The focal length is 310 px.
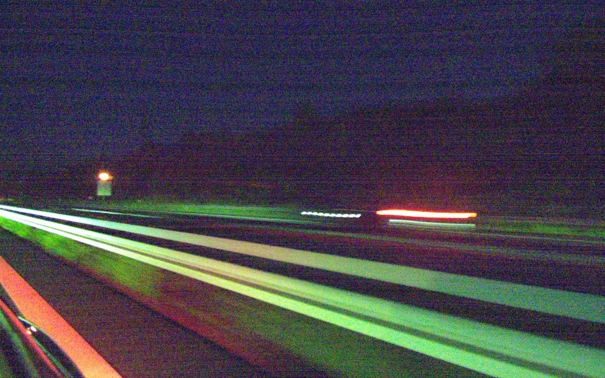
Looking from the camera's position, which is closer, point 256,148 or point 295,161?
point 295,161

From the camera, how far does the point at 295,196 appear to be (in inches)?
1433

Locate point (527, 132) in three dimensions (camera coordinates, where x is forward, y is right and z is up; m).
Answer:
(22.26, 16.25, 3.84)

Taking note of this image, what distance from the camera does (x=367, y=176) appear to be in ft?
96.8

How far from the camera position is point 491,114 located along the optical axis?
2428 cm

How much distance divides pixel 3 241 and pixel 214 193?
35.1 m

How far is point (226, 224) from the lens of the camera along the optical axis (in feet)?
24.8

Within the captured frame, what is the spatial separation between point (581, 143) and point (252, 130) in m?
39.9

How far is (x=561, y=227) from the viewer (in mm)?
16129

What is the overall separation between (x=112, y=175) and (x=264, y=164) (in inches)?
2159

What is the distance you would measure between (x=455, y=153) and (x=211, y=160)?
35.1 m

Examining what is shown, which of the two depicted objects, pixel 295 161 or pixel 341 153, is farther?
pixel 295 161

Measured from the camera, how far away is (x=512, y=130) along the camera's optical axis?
22.7m

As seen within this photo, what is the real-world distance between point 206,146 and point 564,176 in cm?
4476

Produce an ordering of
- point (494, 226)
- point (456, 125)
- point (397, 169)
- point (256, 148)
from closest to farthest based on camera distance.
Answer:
point (494, 226) < point (456, 125) < point (397, 169) < point (256, 148)

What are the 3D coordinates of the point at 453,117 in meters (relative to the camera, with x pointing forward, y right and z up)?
(26.02, 12.93, 5.67)

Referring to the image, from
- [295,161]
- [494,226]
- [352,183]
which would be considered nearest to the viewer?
[494,226]

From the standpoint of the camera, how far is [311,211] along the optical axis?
90.1 ft

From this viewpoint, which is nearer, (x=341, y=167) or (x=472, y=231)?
(x=472, y=231)

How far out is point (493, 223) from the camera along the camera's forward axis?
9.57 meters

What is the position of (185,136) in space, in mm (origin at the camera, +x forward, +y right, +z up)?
(59456, -21338, 9515)

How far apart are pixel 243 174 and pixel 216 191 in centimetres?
535

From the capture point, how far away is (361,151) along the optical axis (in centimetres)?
3142
